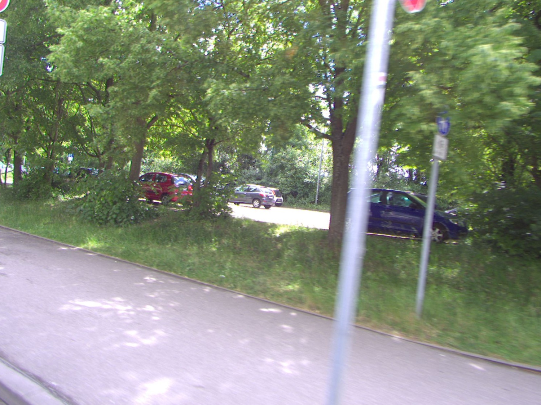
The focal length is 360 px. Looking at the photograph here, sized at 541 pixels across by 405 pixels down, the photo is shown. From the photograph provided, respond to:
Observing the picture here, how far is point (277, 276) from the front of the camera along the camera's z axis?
7041 mm

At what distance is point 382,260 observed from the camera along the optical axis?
7.84 meters

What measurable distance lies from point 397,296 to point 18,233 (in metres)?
9.01

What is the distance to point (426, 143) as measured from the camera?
18.4 feet

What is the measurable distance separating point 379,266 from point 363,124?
6.27 meters

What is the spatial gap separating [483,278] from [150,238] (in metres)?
7.92

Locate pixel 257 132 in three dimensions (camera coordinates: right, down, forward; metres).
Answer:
(-0.28, -1.41, 7.46)

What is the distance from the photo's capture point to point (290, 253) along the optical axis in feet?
28.0

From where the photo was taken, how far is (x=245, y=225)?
10.9 metres

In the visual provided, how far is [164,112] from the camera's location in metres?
7.35

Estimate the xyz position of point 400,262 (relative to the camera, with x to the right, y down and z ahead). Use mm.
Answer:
(2837, 1265, 7901)

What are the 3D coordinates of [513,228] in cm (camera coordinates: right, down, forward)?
(554, 58, 835)

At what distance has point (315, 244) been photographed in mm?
8798

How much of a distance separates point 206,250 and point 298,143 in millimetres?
24840

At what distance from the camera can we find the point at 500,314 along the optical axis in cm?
563

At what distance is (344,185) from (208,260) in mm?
3747

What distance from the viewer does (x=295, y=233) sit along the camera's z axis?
991cm

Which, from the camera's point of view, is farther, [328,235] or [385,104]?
[328,235]

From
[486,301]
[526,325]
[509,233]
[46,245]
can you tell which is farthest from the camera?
[509,233]

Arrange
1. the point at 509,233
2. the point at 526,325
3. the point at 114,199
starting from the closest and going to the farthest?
1. the point at 526,325
2. the point at 509,233
3. the point at 114,199

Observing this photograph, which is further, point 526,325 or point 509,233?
point 509,233

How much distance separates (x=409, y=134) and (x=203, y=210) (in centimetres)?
853
